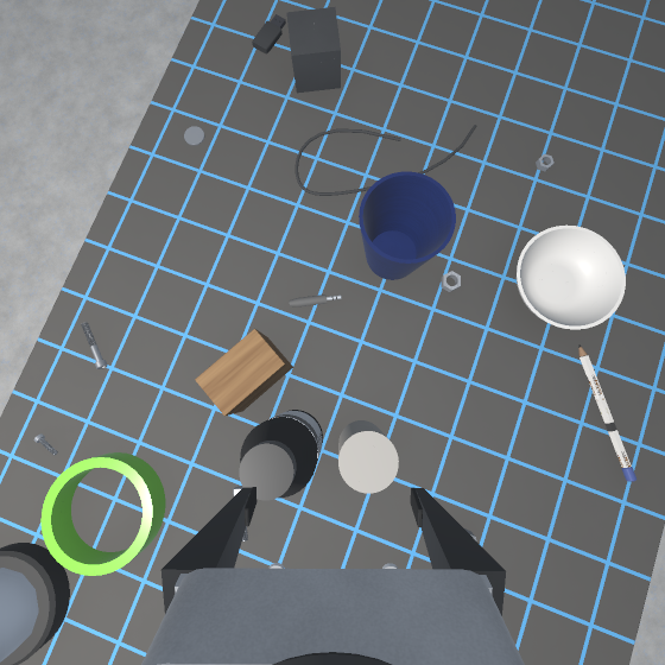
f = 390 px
Q1. Tell me the distance from the viewpoint to the block seen at [244, 373]. Reply in plain English.
A1. Along the camera's viewing axis, the block seen at [244, 373] is 29.9 centimetres out.

Q2. How far from the camera would you say the surface at [576, 453] is? Reply in plain English.
A2. Along the camera's viewing axis, the surface at [576, 453] is 34.2 centimetres out.

Q3. Please identify which of the cup seen at [405, 223] and the bottle seen at [277, 458] is nearest the camera. Reply in plain English.
A3. Between the cup seen at [405, 223] and the bottle seen at [277, 458], the one that comes first in depth is the bottle.

Q4. What's the distance from my viewpoint to the surface at [14, 238]? Reply in plain English.
A4. The surface at [14, 238] has a depth from the camera of 120.6 centimetres.

Q5. If I'm looking through this camera, how far away is the plug seen at [312, 301]? Reply in plain English.
A5. The plug seen at [312, 301] is at a depth of 35.6 centimetres.

Q6. Need depth of the nut seen at [454, 277] from the camera. Reply in plain English.
A6. The camera sees the nut seen at [454, 277] at a depth of 36.1 centimetres.

